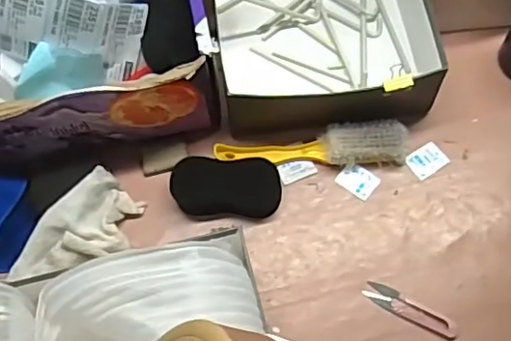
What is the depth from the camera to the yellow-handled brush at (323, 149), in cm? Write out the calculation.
Edge pixels: (212, 149), (409, 141)
Physical size across the view ≈ 23.8 cm
Size in the image = √((409 - 212)² + (149 - 141)²) = 197 px
Focal length ≈ 590 px
Depth = focal length · physical size / size in the image = 590 · 23.8 / 197 = 71.3 cm
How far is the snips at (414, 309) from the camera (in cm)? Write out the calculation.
Edge pixels: (366, 287), (457, 335)
Physical size across the view ≈ 11.2 cm
Size in the image = √((457 - 366)² + (335 - 287)²) = 103 px
Depth = focal length · physical size / size in the image = 590 · 11.2 / 103 = 64.2 cm
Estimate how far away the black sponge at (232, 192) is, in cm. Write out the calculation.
Edge pixels: (169, 188), (282, 188)
Physical size across the view ≈ 13.4 cm
Size in the image = 282 - 169 = 113 px
Depth = focal length · physical size / size in the image = 590 · 13.4 / 113 = 70.0 cm
